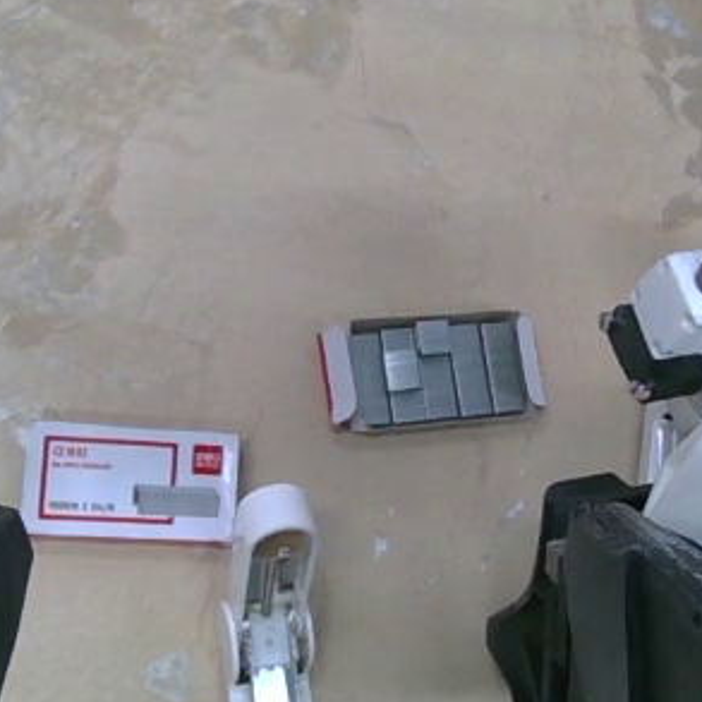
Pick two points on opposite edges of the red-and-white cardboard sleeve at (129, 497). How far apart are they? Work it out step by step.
True size ≈ 3.6 cm
Opposite edges: (127, 539), (134, 427)
Size in pixels = √((134 - 127)² + (539 - 427)²) = 112 px
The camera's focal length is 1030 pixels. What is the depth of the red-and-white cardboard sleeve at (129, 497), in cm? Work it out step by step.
Depth = focal length · true size / size in pixels = 1030 · 3.6 / 112 = 33.1 cm
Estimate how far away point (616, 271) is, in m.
0.421
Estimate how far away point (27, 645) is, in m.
0.331
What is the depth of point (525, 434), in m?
0.394
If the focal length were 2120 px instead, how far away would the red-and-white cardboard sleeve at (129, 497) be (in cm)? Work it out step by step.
Depth = focal length · true size / size in pixels = 2120 · 3.6 / 112 = 68.1 cm
